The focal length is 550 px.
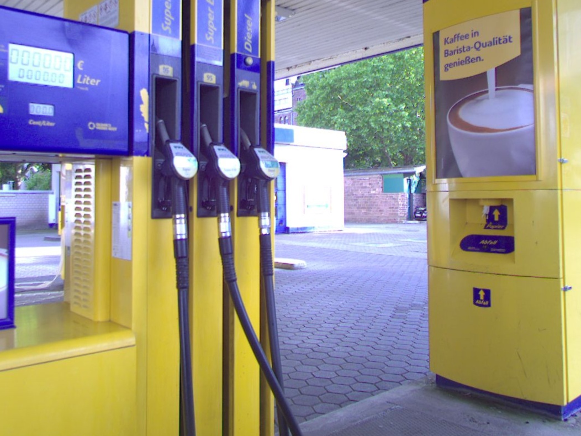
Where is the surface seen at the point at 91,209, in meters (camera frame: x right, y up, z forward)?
(-3.07, 0.12, 8.24)

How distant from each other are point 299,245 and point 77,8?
54.8 ft

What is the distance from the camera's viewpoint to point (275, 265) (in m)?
11.7

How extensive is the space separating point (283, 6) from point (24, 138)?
0.90m

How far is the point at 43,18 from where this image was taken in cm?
120

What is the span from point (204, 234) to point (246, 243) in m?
0.84

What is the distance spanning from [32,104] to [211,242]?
9.37 metres

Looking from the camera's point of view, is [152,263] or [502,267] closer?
[152,263]

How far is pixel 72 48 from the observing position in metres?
1.33

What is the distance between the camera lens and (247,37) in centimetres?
189

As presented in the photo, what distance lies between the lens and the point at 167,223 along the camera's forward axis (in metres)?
20.3

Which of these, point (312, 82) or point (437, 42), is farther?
point (312, 82)

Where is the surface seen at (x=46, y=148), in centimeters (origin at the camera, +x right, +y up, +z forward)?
(-67, 18, 143)

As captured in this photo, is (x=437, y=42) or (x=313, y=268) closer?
(x=437, y=42)

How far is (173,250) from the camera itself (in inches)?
613

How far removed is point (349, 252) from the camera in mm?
15900

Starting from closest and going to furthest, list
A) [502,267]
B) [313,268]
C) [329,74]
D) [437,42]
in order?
[437,42] → [313,268] → [502,267] → [329,74]

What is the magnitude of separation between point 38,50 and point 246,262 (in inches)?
375

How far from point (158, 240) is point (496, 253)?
35.9 ft

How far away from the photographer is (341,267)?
38.5 ft

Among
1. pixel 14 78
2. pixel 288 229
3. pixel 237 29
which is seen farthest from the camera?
pixel 288 229

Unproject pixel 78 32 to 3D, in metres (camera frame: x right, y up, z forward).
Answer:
(-0.52, 0.44, 1.28)

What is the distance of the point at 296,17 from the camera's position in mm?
1813
